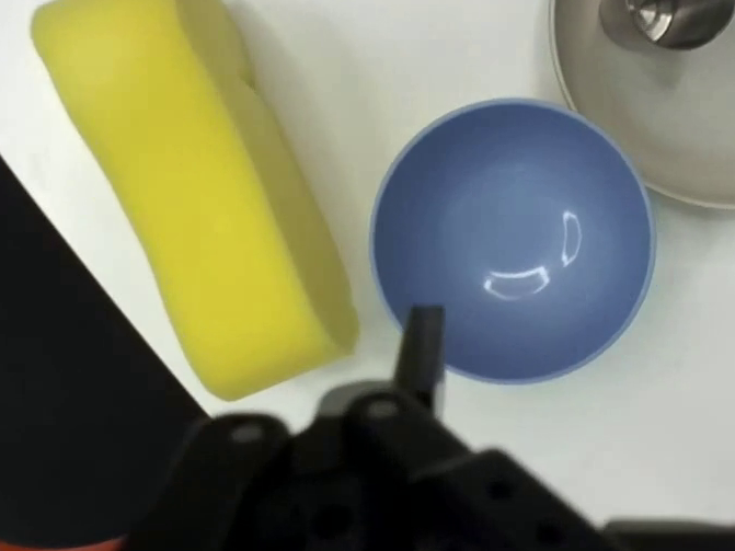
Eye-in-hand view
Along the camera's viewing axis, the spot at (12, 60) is 516 mm out.
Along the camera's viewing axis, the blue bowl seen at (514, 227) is 479 mm out.
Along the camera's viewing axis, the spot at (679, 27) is 398 mm out.
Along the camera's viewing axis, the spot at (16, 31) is 512 mm out.
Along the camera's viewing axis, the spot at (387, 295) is 439 mm out.
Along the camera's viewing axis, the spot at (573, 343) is 440 mm out.
